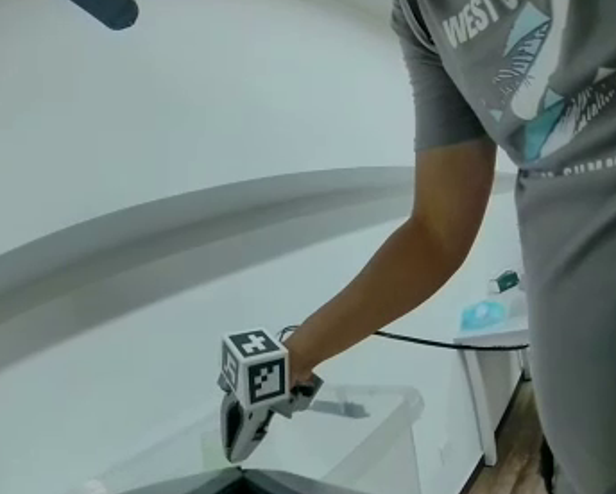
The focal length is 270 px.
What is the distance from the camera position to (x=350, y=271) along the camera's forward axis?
90.3 centimetres

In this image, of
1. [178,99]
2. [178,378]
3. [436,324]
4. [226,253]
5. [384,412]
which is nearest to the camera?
[384,412]

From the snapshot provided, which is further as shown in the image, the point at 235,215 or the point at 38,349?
the point at 235,215

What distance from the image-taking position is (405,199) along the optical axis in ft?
4.239

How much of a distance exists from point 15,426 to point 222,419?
0.466m

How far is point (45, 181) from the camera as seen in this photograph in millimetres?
349

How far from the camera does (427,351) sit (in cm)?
97.6

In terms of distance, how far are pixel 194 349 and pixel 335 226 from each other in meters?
0.609

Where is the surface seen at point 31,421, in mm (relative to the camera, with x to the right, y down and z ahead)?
(-546, 313, 279)

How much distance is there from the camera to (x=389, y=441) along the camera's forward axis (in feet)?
0.715

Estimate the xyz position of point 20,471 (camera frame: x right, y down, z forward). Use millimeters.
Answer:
(-568, 414, 215)

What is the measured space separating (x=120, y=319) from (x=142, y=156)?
0.342m

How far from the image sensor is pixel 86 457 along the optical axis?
1.021 ft

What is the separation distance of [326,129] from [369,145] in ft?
0.620

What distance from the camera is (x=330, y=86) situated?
3.071 feet

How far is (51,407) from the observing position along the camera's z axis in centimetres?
31.7

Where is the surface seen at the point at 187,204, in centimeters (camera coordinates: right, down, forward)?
(-24.9, -9.9, 55.0)

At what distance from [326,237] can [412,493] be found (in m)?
0.735

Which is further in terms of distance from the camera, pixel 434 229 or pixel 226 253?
pixel 226 253

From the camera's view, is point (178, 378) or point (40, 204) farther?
point (178, 378)

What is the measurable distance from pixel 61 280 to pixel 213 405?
453 mm

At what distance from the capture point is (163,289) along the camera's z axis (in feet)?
1.820

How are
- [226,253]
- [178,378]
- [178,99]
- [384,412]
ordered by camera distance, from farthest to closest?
1. [226,253]
2. [178,99]
3. [178,378]
4. [384,412]
